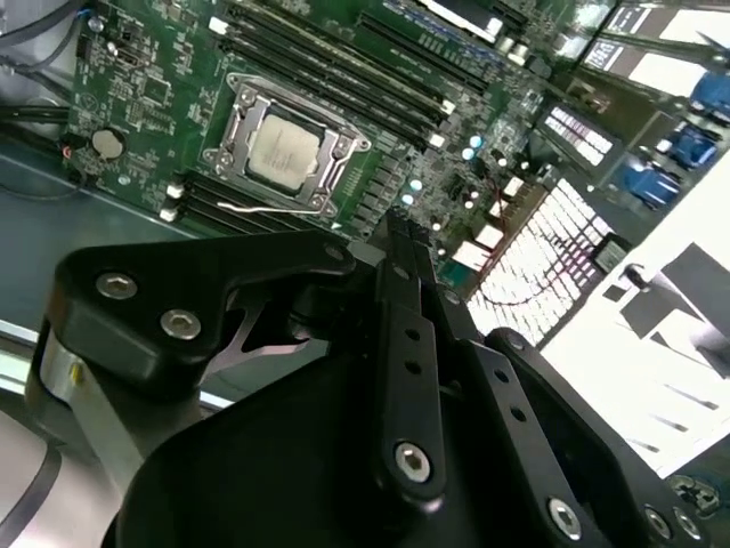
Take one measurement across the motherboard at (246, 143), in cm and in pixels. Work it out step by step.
True size ≈ 31.3 cm
Opposite edges: (70, 143), (526, 143)
Size in the image = 526 - 70 = 456 px
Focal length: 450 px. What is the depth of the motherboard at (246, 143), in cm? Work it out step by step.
Distance from the camera = focal length × true size / size in the image = 450 × 31.3 / 456 = 30.9 cm
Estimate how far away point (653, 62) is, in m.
0.277
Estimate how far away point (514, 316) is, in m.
0.262
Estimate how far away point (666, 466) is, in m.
0.519
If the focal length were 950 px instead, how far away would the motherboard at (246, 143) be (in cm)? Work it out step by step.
Distance from the camera = focal length × true size / size in the image = 950 × 31.3 / 456 = 65.2 cm
